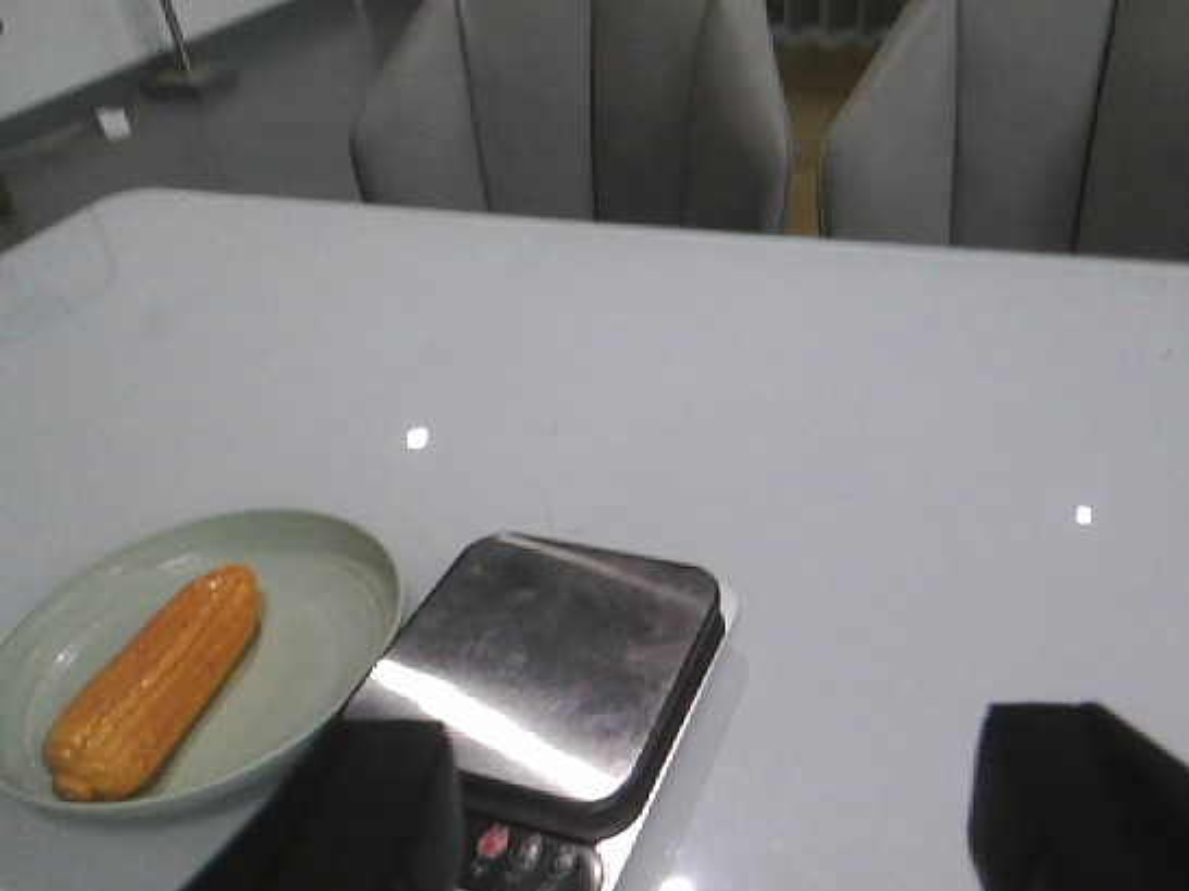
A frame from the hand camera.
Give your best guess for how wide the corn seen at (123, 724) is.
2 inches, roughly.
